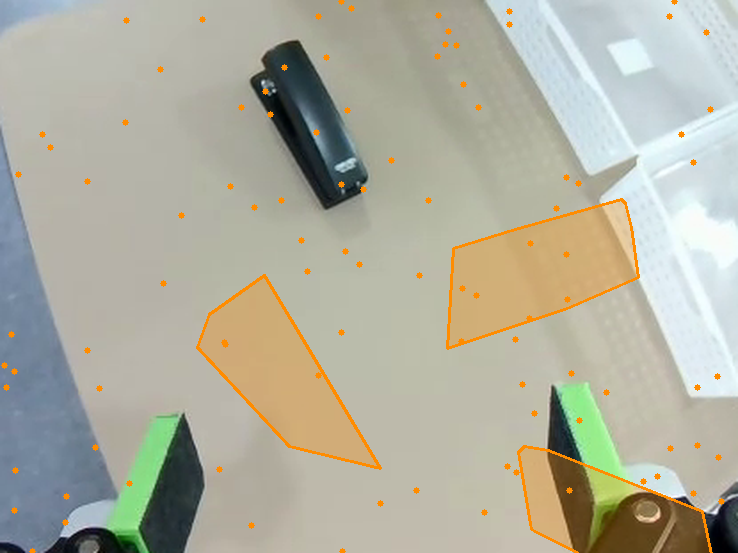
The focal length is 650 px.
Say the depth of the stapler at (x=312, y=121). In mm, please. ~428 millimetres.
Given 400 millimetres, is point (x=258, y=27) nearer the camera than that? No.
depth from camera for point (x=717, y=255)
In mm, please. ~561 millimetres.
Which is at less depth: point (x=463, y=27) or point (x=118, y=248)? Point (x=118, y=248).
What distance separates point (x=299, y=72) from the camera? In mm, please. ~427 millimetres.
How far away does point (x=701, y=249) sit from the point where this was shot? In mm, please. ~555 millimetres.
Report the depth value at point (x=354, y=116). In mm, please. ~492 millimetres.
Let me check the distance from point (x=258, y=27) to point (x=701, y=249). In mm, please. ~445 millimetres.
